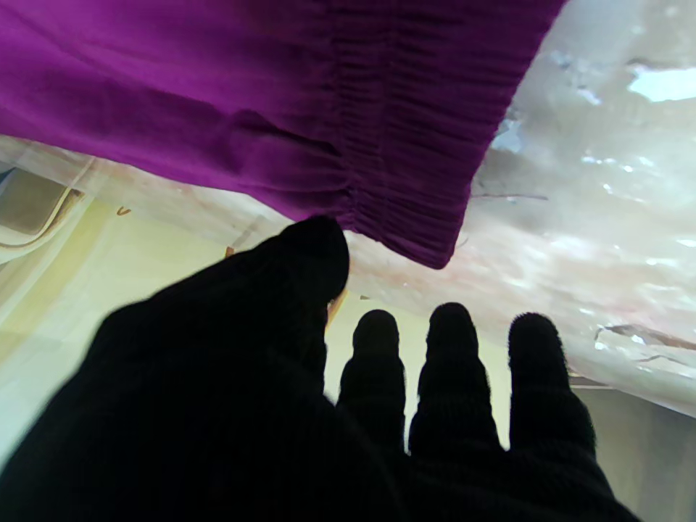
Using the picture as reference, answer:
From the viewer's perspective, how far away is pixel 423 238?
5.80 inches

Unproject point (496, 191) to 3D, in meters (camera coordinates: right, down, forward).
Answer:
(0.059, -0.028, 0.157)

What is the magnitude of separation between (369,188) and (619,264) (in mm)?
119

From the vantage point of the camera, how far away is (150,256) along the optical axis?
1.781ft

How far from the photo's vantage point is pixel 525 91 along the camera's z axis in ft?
0.346

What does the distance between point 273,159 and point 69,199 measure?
576 millimetres

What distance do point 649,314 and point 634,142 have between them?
13.8 centimetres

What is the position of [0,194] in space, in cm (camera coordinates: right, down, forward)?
(-49.4, -9.4, 55.9)

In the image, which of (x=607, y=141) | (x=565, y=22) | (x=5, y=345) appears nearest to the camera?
(x=565, y=22)

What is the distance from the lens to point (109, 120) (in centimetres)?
15.7

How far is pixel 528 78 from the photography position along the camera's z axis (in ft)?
0.331

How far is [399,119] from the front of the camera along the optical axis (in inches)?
4.04

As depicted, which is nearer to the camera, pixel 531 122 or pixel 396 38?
pixel 396 38

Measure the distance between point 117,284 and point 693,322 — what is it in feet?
1.945

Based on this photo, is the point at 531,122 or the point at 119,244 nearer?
the point at 531,122

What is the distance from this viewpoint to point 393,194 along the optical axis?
132mm

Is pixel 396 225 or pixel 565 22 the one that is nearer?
pixel 565 22

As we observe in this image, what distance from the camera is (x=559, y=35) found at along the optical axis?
0.284 ft

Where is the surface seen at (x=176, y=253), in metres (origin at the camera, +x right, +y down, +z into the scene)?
(-0.233, -0.011, 0.541)

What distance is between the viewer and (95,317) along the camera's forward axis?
1.717ft

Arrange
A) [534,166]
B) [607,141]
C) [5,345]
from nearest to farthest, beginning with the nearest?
1. [607,141]
2. [534,166]
3. [5,345]

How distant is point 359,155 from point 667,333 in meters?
0.208

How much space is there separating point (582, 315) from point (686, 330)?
0.050 m
